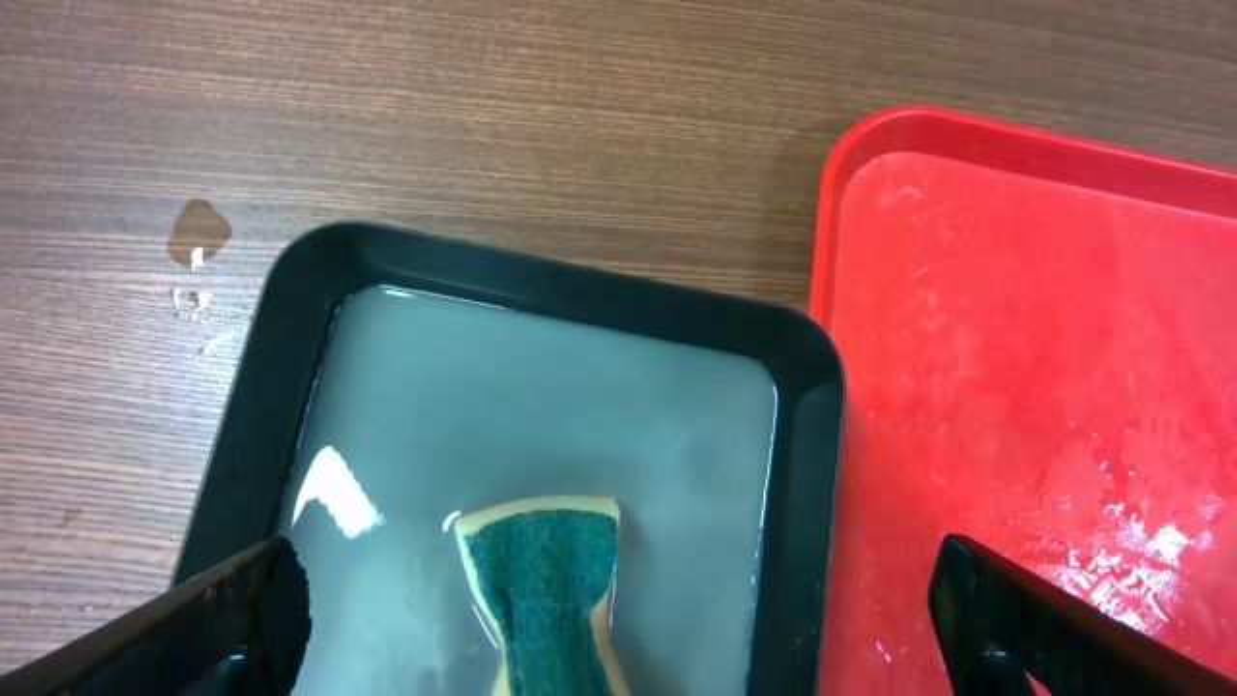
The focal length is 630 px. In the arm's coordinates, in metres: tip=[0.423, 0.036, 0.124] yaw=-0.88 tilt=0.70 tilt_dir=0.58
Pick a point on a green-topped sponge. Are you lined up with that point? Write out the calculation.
Green-topped sponge: at (538, 542)
Spot straight below the gripper: (586, 536)
Gap right in the image ≈ -0.014 m
Gap up in the image ≈ -0.001 m
Image right, in the arm's axes = (cos(yaw), sin(yaw)) = (cos(-0.88), sin(-0.88)) = (0.637, -0.771)
Image up, in the arm's axes = (-sin(yaw), cos(yaw)) = (0.771, 0.637)
Move = gap right × image right + gap up × image up = -0.014 × (0.637, -0.771) + (-0.001) × (0.771, 0.637) = (-0.010, 0.010) m
New position = tip + move = (0.423, 0.036) + (-0.010, 0.010) = (0.413, 0.046) m
Length of the move = √((-0.010)² + 0.010²) = 0.014 m
Lined up (within 0.02 m)? 0.014 < 0.02, so yes
